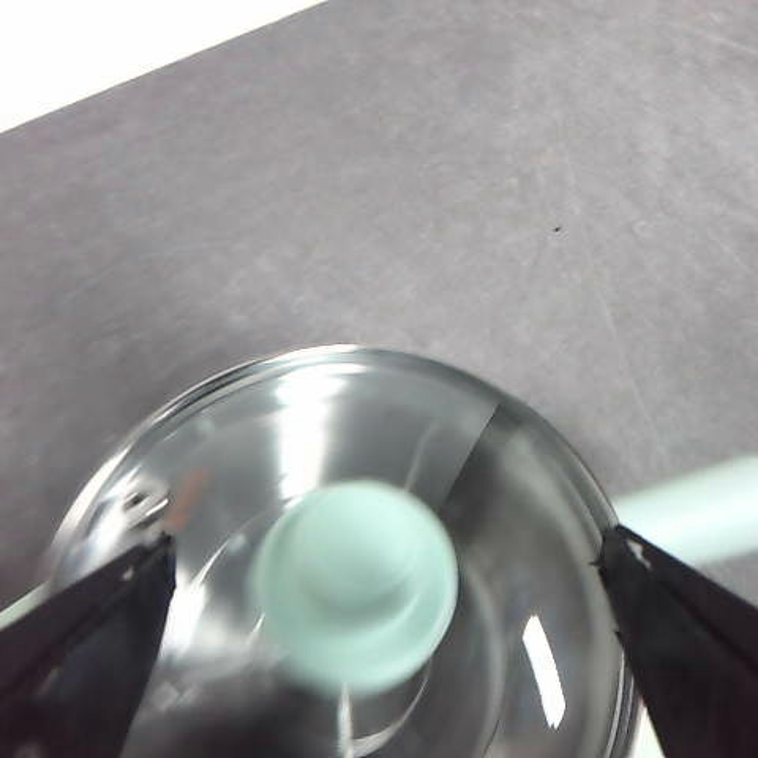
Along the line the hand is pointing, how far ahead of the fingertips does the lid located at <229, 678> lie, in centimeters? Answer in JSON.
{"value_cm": 5.7}
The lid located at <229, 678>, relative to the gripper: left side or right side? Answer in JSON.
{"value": "left"}
